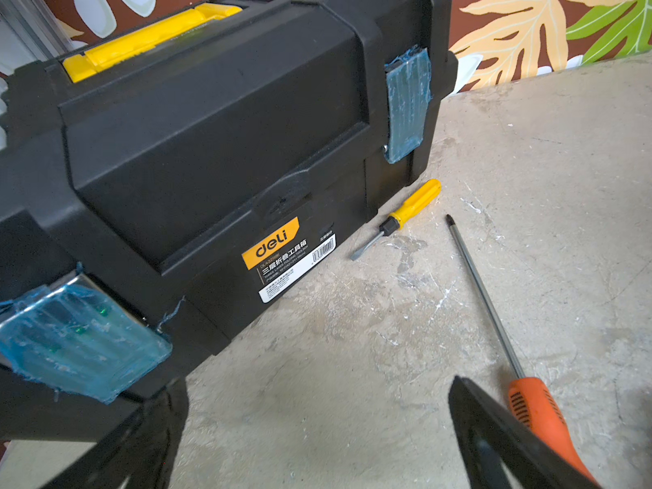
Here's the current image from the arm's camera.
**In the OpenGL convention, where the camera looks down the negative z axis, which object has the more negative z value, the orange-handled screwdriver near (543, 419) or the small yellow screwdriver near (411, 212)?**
the small yellow screwdriver

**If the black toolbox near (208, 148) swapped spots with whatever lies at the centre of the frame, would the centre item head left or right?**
left

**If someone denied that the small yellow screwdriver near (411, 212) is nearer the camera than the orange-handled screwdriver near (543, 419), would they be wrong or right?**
right

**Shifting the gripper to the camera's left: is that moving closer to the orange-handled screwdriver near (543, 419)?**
no

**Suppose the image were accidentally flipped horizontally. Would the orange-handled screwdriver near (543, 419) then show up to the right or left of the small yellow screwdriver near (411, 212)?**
left

